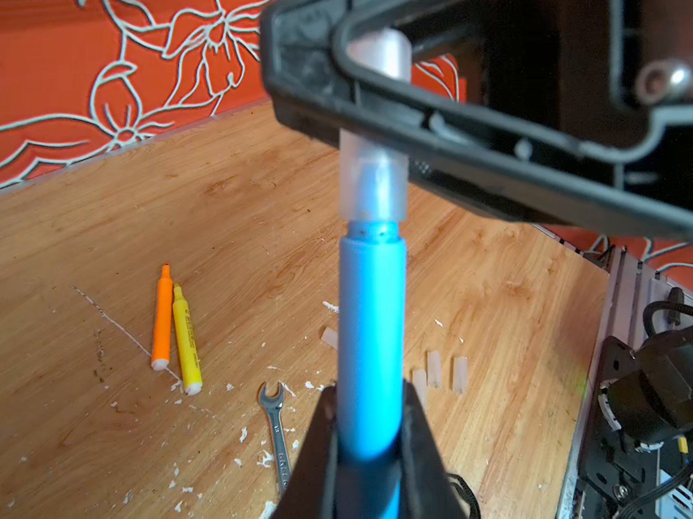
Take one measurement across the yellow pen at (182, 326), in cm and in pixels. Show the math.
True size ≈ 12.0 cm
Opposite edges: (176, 284), (194, 394)
Size in the image = √((194 − 176)² + (394 − 284)²) = 111 px
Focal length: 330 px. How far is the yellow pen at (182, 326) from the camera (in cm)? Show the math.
Distance = focal length × true size / size in the image = 330 × 12.0 / 111 = 35.7 cm
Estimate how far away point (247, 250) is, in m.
0.45
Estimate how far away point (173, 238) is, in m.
0.43
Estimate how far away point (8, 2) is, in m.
0.38
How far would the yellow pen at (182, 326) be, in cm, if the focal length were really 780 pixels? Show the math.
Distance = focal length × true size / size in the image = 780 × 12.0 / 111 = 84.3 cm
